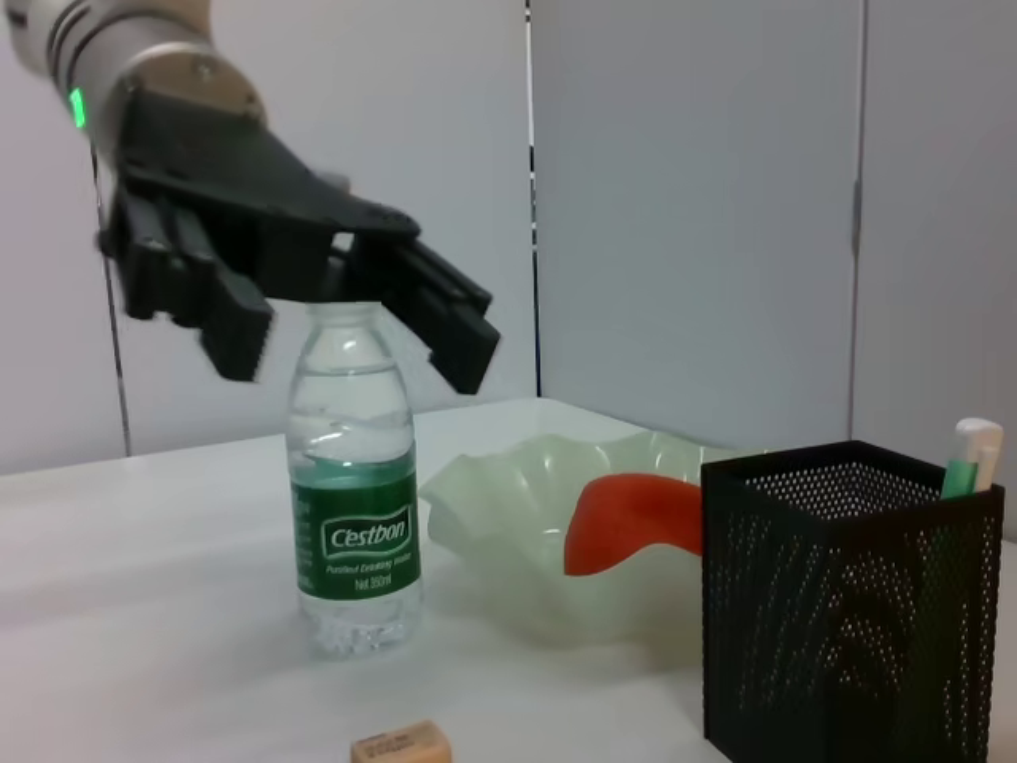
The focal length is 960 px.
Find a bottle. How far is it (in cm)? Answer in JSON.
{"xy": [353, 485], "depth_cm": 43.3}
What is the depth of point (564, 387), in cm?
99.0
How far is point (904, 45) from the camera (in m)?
0.599
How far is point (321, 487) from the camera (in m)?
0.434
